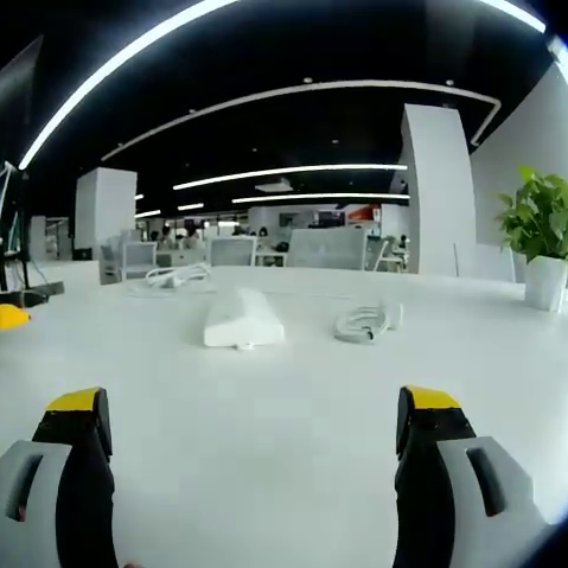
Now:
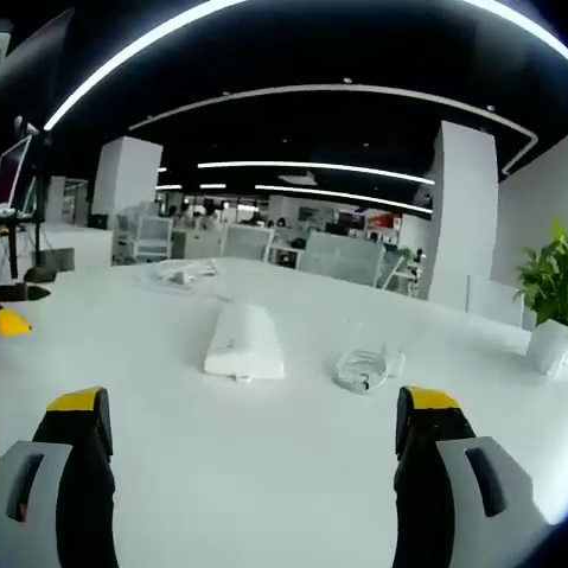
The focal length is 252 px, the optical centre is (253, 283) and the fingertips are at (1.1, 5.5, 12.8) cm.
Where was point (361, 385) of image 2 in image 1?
[364, 336]
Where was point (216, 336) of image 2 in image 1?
[212, 314]
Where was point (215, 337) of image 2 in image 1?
[211, 314]
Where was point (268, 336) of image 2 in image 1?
[265, 307]
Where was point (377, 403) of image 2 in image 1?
[382, 352]
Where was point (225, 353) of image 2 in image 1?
[224, 324]
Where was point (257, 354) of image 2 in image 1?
[256, 319]
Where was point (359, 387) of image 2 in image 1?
[363, 338]
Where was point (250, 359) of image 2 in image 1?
[250, 326]
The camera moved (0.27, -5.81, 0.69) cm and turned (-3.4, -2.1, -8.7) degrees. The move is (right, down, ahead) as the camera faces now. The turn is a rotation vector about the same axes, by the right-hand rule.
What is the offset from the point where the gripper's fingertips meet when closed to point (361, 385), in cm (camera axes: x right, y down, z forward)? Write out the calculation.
Match in image 1: (364, 336)
Lens distortion: too large to triangulate
Depth by eye ≈ 27.8 cm
Right of the camera ≈ 13.5 cm
Down from the camera ≈ 12.9 cm
Offset = (right, down, depth) - fingertips = (13.5, 12.9, 27.8) - (1.1, 5.5, 12.8) = (12.4, 7.4, 15.0) cm
Between the fingers? no
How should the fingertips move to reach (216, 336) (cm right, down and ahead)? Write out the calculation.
Match in image 1: (212, 314)
Lens distortion: small
Corrected for the turn = (212, 314) rotated by (3.4, 2.1, 8.7) degrees = (219, 293)
Disparity in y = 293 - 336 = -43 px
Pixels from centre = 293 - 283 = 10 px
Depth = (focal length × move down - pixels from centre × move ahead) / disparity = (252 × (-5.81) - 10 × 0.69) / (-43) = (-1464.12 - 6.9) / (-43) = -1471.02 / (-43) = 34.2 cm
Right of the camera ≈ -5.2 cm
Down from the camera ≈ 7.3 cm
Offset = (right, down, depth) - fingertips = (-5.2, 7.3, 34.2) - (1.1, 5.5, 12.8) = (-6.3, 1.8, 21.4) cm
Between the fingers? no
